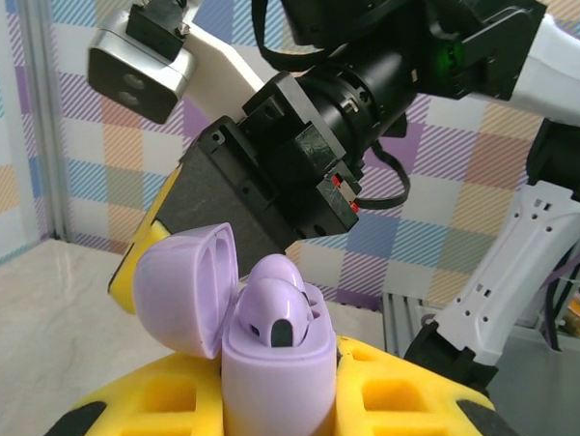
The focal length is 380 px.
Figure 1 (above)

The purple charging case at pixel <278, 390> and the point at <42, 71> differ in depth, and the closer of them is the purple charging case at pixel <278, 390>.
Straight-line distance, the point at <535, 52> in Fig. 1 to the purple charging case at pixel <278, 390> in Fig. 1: 28.1cm.
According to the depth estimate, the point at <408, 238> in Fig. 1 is 73.0cm from the camera.
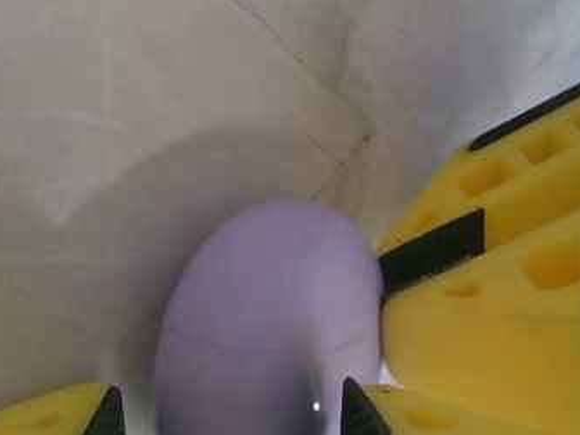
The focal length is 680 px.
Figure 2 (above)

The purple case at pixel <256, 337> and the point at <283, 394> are 0.9cm apart.
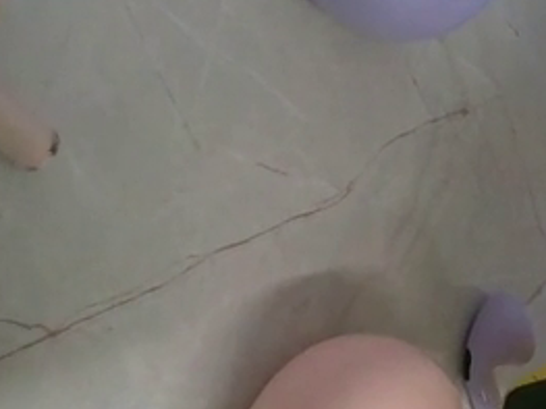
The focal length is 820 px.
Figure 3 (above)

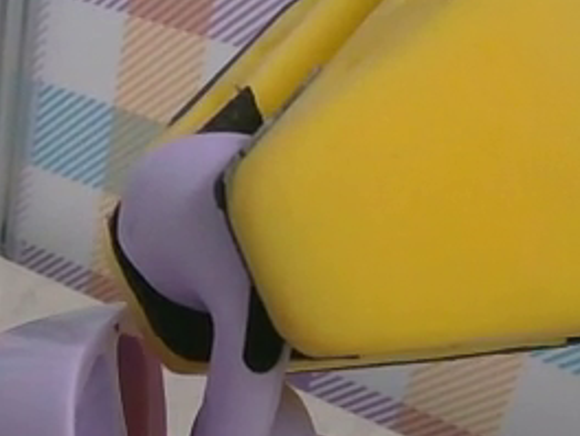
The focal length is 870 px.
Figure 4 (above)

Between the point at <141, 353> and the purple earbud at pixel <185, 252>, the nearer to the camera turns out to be the purple earbud at pixel <185, 252>.
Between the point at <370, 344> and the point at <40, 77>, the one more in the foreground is the point at <370, 344>.
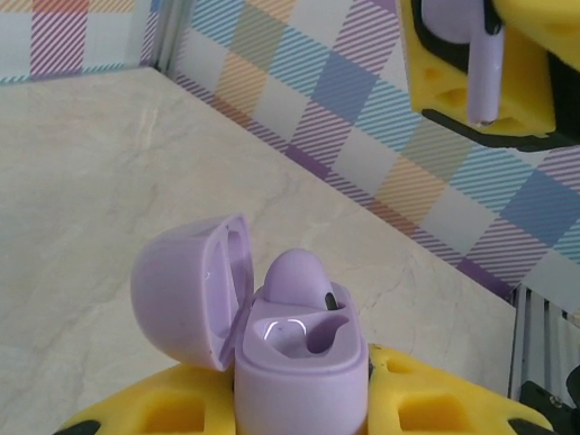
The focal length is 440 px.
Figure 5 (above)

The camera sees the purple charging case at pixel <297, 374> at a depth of 5.8cm.
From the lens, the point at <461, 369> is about 48.1cm away.
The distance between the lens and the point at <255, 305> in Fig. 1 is 6.3cm.
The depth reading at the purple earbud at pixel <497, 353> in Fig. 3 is 17.0cm.
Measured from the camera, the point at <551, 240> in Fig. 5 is 63.5cm away.
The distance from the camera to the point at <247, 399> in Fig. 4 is 6.6cm.
